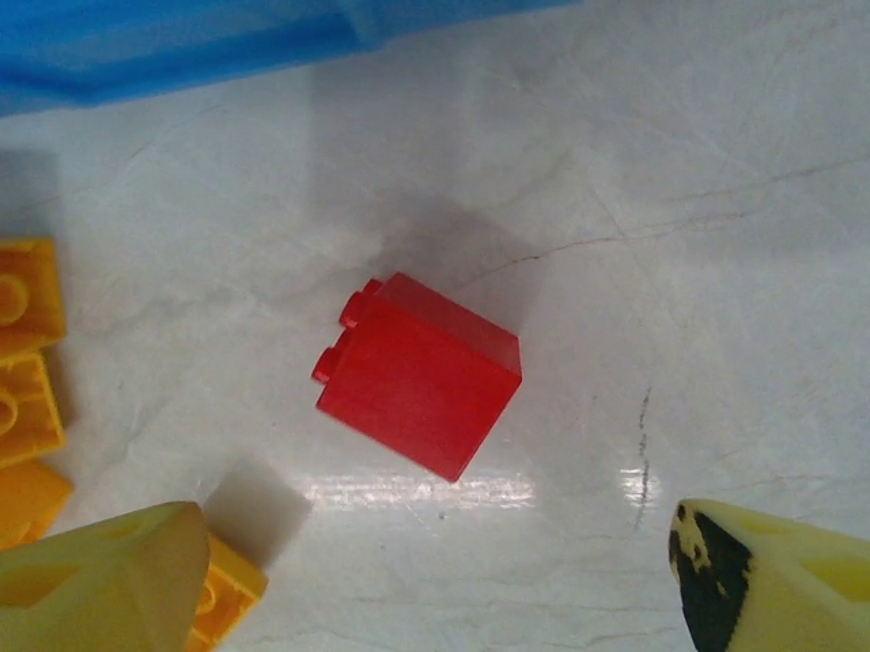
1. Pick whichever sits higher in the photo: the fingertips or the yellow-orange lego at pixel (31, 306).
The yellow-orange lego at pixel (31, 306)
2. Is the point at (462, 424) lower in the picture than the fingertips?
No
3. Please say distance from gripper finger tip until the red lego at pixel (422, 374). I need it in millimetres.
Around 38 millimetres
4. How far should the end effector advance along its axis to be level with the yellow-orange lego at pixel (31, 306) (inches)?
Around 3.0 inches
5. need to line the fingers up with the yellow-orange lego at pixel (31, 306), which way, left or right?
Left
